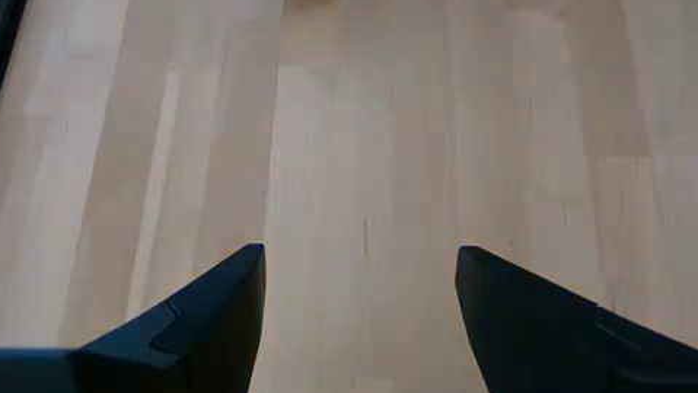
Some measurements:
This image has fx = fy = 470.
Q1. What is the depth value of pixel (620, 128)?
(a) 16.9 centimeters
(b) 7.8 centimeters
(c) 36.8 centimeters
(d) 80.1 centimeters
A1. c

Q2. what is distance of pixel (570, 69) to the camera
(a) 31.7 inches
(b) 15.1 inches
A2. b

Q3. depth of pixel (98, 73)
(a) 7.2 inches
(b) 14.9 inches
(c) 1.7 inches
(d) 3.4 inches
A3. b

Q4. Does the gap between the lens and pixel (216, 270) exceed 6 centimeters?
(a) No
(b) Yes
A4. b

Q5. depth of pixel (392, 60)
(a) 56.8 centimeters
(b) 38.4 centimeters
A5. b

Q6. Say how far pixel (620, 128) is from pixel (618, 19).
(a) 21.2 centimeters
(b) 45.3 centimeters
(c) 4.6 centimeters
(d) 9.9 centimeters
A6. d

